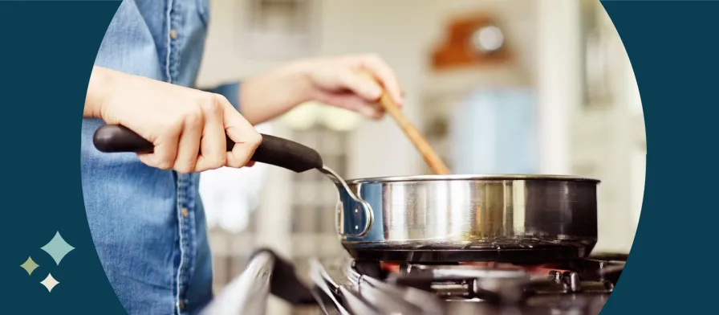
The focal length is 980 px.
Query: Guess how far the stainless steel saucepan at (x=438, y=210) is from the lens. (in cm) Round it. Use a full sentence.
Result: In camera coordinates, the stainless steel saucepan at (x=438, y=210) has a depth of 78 cm.
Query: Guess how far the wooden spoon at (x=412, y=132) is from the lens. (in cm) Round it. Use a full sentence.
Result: In camera coordinates, the wooden spoon at (x=412, y=132) has a depth of 100 cm.
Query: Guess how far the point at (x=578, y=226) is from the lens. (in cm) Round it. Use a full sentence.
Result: In camera coordinates, the point at (x=578, y=226) has a depth of 83 cm.
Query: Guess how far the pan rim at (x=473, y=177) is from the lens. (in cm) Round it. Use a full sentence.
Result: In camera coordinates, the pan rim at (x=473, y=177) has a depth of 78 cm.
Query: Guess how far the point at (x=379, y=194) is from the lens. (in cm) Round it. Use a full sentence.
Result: In camera coordinates, the point at (x=379, y=194) has a depth of 80 cm.
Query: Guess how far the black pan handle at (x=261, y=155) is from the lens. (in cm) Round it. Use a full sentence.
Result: In camera coordinates, the black pan handle at (x=261, y=155) has a depth of 77 cm.
